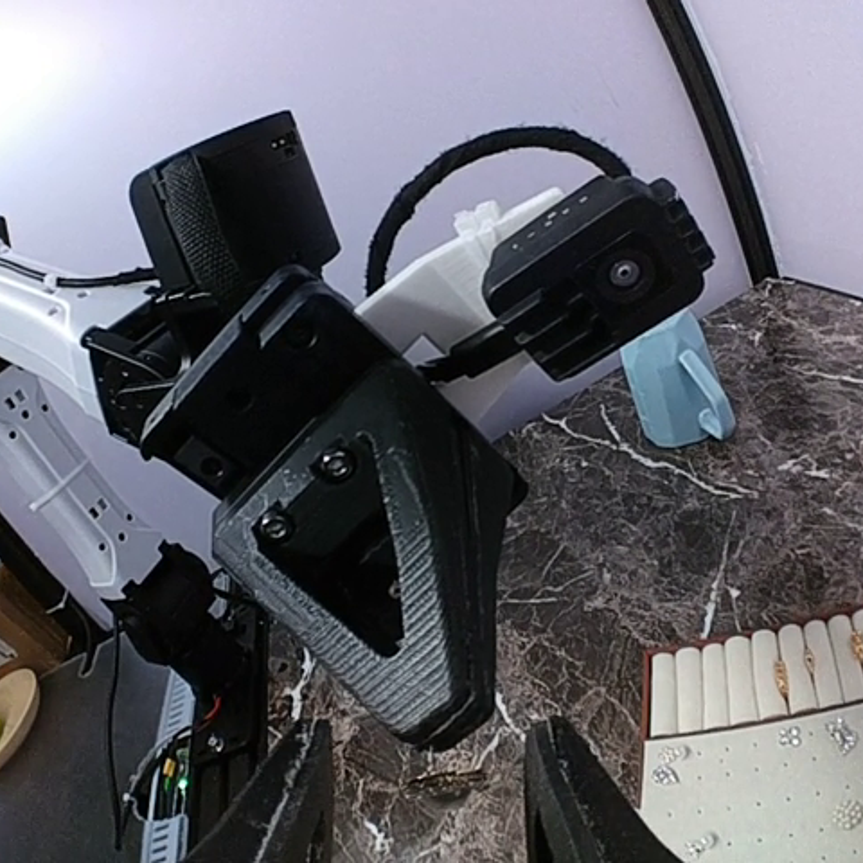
Q: The cream-lined tray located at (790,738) within 600 millimeters of the fingers' ends? True or false?
A: True.
